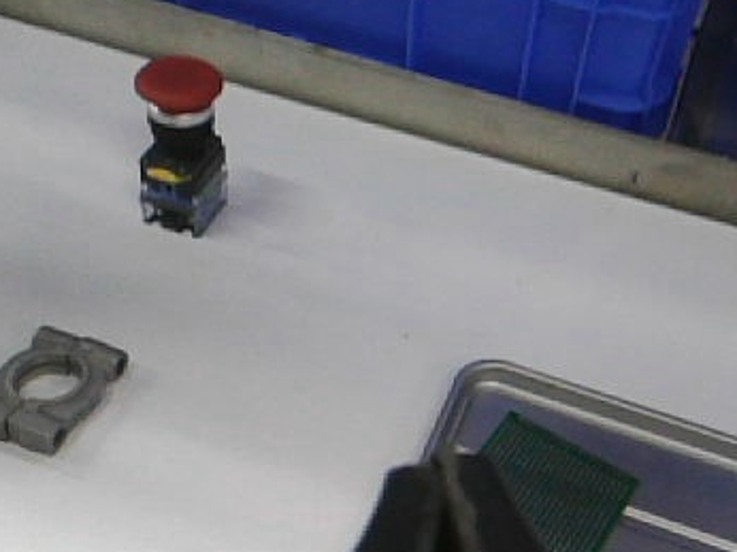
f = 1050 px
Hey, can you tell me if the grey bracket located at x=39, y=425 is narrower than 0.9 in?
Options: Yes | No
No
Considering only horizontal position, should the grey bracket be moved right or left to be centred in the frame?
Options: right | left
right
